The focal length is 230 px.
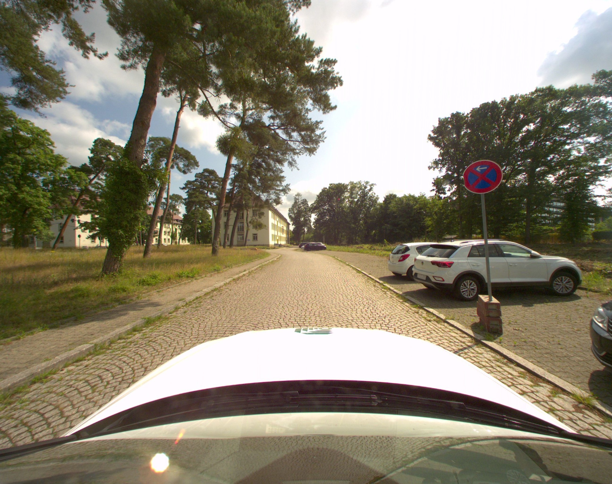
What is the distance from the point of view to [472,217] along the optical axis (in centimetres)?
4977

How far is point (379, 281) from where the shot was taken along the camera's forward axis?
8902mm

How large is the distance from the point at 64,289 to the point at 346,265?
13.4m

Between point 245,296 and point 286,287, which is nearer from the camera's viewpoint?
point 245,296

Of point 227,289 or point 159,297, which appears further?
point 227,289

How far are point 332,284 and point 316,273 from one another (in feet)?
8.90

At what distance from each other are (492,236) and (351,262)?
4437 cm

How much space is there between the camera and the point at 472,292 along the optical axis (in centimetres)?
589

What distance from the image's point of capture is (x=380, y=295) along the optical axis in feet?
22.9

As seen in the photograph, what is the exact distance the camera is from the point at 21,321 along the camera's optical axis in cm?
419

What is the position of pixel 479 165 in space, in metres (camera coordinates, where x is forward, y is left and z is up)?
(4.15, -3.06, 1.34)

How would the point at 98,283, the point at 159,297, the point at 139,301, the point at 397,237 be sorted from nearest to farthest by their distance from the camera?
the point at 139,301 < the point at 159,297 < the point at 98,283 < the point at 397,237

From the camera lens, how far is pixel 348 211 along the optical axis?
78.5 metres

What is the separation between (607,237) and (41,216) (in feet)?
271

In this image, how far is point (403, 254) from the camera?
362 inches

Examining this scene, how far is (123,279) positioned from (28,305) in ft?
11.1

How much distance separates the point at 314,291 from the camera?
7.41 meters

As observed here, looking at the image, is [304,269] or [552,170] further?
[552,170]

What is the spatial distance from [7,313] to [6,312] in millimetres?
246

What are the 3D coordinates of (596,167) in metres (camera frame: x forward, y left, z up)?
(31.27, -39.02, 9.84)

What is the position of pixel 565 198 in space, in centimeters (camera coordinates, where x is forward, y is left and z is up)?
(3436, -3833, 625)

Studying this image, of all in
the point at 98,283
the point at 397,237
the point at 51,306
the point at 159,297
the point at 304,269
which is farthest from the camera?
the point at 397,237

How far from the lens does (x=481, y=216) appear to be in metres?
44.8
